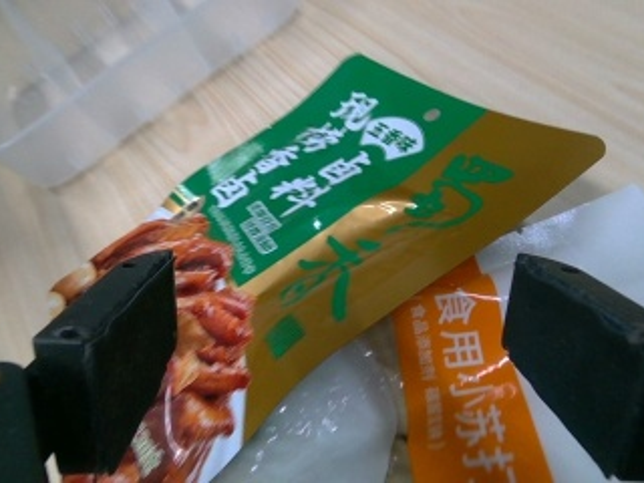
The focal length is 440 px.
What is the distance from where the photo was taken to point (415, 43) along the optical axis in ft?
0.87

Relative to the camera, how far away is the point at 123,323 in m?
0.07

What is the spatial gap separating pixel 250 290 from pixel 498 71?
0.18 meters

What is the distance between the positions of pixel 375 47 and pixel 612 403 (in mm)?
248

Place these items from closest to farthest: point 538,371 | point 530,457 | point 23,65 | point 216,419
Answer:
point 538,371
point 530,457
point 216,419
point 23,65

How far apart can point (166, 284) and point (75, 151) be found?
0.22 metres

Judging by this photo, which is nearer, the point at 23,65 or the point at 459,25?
the point at 459,25

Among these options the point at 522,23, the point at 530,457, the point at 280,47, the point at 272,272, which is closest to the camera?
the point at 530,457

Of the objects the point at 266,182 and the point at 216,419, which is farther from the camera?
the point at 266,182

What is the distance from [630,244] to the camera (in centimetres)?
15.2

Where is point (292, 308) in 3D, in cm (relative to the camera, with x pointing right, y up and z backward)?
(-1.1, -2.4, -15.8)

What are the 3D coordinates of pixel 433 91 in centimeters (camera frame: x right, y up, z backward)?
(5.5, 7.5, -22.0)

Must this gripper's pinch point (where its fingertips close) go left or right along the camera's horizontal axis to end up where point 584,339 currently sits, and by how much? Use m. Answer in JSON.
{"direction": "right", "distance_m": 0.041}

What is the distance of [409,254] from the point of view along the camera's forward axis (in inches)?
6.14

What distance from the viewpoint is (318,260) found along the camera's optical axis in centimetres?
17.2

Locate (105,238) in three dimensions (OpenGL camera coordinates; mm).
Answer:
(-127, 2, -250)

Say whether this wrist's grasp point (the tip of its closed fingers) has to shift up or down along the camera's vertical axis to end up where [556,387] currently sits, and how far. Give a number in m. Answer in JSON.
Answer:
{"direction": "down", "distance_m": 0.020}

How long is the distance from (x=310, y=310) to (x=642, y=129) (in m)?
0.18

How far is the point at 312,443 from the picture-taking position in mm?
144

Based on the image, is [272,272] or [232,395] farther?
[272,272]

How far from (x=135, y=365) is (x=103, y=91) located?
0.22 meters

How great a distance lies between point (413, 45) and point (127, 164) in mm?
191

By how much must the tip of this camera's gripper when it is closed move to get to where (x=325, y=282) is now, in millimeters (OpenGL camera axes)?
(-1, -9, -48)

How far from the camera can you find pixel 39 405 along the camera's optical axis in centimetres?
6.0

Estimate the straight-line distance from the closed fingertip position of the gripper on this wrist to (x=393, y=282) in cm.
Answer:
4.4

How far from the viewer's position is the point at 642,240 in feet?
0.49

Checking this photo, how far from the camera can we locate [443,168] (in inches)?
7.20
